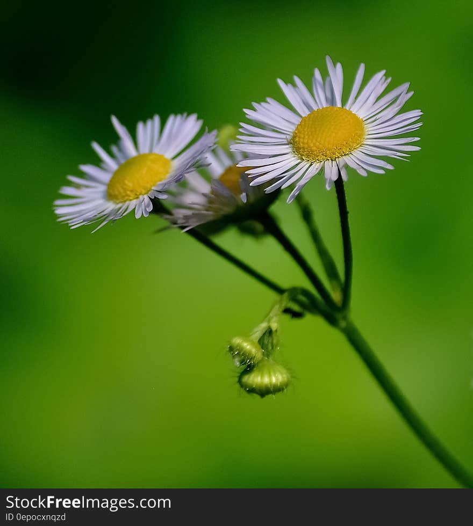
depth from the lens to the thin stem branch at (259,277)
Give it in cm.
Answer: That's 9.3 centimetres.
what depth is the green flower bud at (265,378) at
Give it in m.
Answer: Its depth is about 0.084 metres.
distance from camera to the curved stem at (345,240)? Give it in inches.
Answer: It's roughly 3.3 inches from the lens.
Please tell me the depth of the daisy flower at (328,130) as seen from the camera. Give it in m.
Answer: The daisy flower at (328,130) sits about 0.087 metres away.
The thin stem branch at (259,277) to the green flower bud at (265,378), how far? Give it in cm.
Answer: Around 1.3 centimetres, point to point.
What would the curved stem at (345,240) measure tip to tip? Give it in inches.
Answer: I'd put the curved stem at (345,240) at 0.5 inches.
